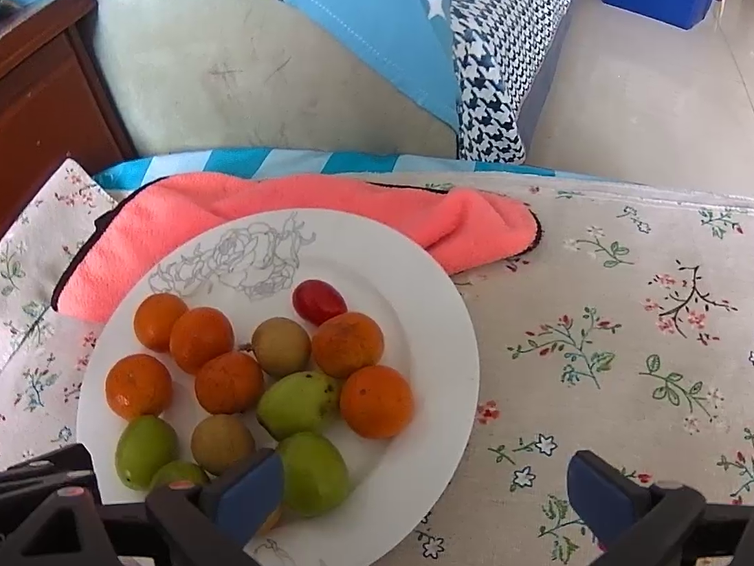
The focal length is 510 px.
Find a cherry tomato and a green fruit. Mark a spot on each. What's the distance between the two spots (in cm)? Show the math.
Cherry tomato: pixel (315, 300), depth ≈ 23.7 cm
Green fruit: pixel (315, 471), depth ≈ 18.6 cm
Gap across the image ≈ 6.9 cm
Depth gap = 23.7 − 18.6 = 5.1 cm
Straight-line distance = √(gap across the image² + depth gap²) = √(6.9² + 5.1²) = 8.6 cm
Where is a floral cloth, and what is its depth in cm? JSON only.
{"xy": [662, 335], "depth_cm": 24.6}
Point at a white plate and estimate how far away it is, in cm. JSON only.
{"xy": [246, 267], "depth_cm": 27.0}
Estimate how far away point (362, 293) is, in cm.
25.7
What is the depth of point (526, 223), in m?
0.28
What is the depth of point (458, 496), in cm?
20.7
